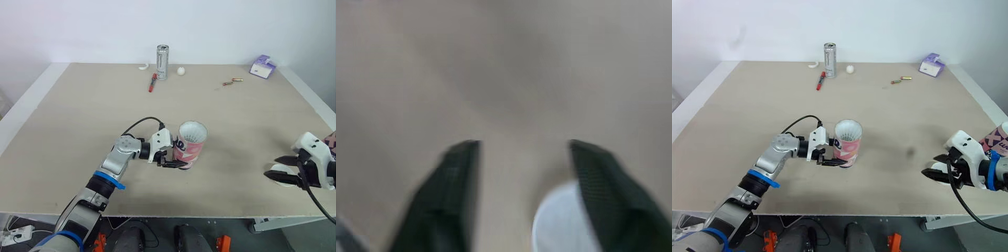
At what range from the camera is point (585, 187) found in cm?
8.5

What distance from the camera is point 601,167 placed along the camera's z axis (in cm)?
7.1

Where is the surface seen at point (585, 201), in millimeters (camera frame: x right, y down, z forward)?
(33, 31, 85)

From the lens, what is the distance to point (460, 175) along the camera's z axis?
66mm

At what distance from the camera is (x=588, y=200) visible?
0.083 m

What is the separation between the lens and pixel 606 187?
6.9cm

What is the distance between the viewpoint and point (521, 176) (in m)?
0.143

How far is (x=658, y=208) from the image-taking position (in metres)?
0.061

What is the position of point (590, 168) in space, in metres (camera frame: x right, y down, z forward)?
(0.033, 0.016, 0.079)

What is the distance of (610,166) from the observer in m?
0.069

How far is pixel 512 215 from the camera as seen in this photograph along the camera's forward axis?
13.8 cm

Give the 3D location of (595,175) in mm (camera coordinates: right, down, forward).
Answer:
(33, 18, 76)
